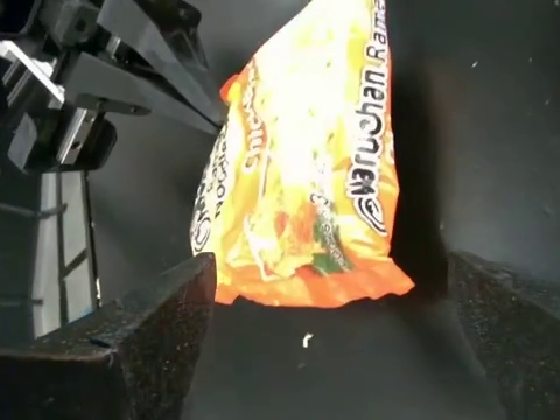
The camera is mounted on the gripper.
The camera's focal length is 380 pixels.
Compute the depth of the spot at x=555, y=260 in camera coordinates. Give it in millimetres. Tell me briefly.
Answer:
121 mm or so.
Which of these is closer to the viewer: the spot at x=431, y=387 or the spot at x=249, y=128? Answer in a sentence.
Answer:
The spot at x=431, y=387 is closer.
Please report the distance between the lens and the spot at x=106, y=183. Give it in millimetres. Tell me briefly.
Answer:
Roughly 339 mm from the viewpoint.
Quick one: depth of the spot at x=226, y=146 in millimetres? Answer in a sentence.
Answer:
It's roughly 176 mm from the lens.
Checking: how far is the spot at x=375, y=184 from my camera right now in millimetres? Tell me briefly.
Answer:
Somewhere near 123 mm.
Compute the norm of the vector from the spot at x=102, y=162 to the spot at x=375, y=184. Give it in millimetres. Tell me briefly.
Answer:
Somewhere around 215 mm.
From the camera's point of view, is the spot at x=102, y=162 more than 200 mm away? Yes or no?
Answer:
yes
